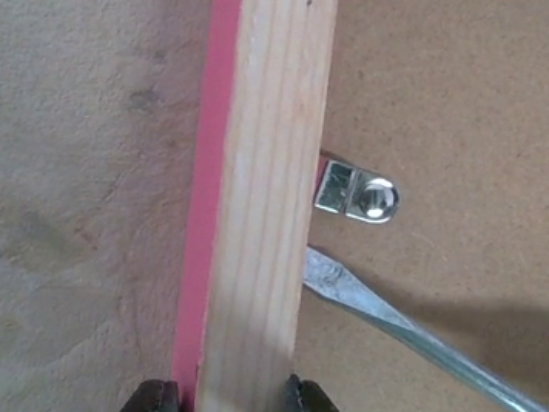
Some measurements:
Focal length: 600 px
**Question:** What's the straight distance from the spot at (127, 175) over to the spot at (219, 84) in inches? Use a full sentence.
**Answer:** distance from the spot at (127, 175) to the spot at (219, 84) is roughly 0.9in

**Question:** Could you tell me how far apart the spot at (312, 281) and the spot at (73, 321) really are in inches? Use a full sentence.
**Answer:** The distance of the spot at (312, 281) from the spot at (73, 321) is about 1.6in.

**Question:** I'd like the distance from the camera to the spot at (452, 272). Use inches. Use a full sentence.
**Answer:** Seen from the camera, the spot at (452, 272) lies at a depth of 4.4in.

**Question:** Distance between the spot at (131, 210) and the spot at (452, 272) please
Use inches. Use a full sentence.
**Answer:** The estimated distance from the spot at (452, 272) to the spot at (131, 210) is 2.3in.

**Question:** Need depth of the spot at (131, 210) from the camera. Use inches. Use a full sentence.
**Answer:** The camera sees the spot at (131, 210) at a depth of 3.9in.

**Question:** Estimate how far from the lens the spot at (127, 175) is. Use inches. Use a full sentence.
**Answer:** The photo places the spot at (127, 175) at a depth of 3.9in.

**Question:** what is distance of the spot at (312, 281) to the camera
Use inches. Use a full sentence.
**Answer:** The estimated depth of the spot at (312, 281) from the camera is 4.0in.

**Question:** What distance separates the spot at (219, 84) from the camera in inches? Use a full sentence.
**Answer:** The scene depth at the spot at (219, 84) is 3.5in.

